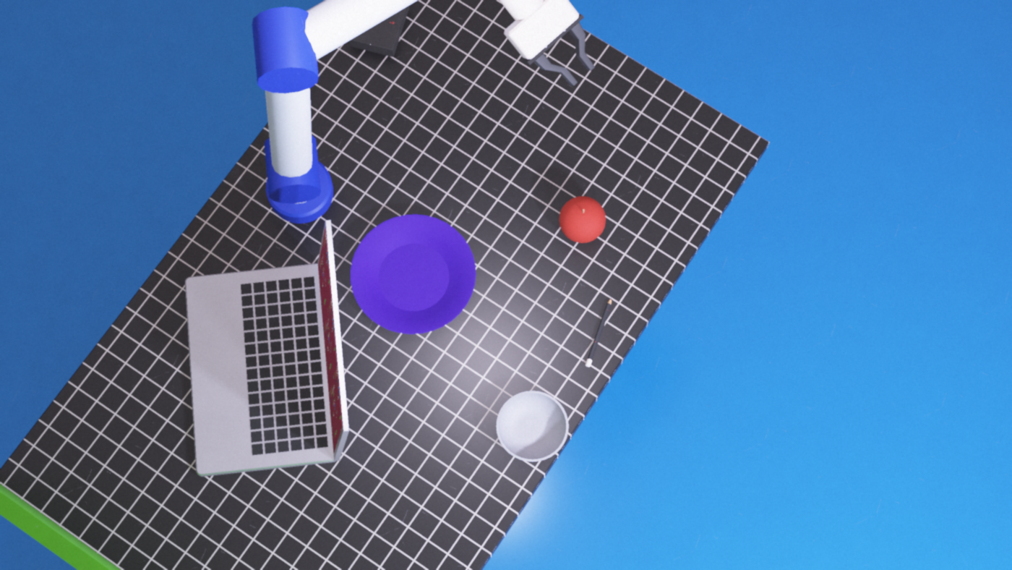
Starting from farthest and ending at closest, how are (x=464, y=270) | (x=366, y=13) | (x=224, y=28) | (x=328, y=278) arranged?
(x=224, y=28) > (x=464, y=270) > (x=328, y=278) > (x=366, y=13)

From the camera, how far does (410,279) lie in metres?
2.576

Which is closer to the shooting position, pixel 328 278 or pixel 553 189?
pixel 328 278

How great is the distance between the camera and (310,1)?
3459 mm

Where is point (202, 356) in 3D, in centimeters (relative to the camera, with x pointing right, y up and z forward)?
(-45.1, -10.7, 253.2)

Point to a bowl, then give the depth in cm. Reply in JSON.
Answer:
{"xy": [532, 426], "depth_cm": 250.8}

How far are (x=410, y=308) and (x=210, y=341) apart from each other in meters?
0.301

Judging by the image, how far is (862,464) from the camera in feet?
10.409

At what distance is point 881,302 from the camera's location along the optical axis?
3.266 meters

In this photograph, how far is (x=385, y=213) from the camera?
261.2 cm

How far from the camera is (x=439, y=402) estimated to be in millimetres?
2523

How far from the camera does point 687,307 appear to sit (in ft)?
10.710

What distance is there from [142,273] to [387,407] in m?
0.953

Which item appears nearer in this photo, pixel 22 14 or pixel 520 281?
pixel 520 281

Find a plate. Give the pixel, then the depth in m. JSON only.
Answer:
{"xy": [413, 274], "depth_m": 2.578}

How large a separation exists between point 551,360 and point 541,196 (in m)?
0.261

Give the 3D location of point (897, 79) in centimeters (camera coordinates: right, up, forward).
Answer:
(78.2, 41.1, 340.5)

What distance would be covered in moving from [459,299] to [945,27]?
4.627 feet

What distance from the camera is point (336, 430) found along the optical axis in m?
2.410
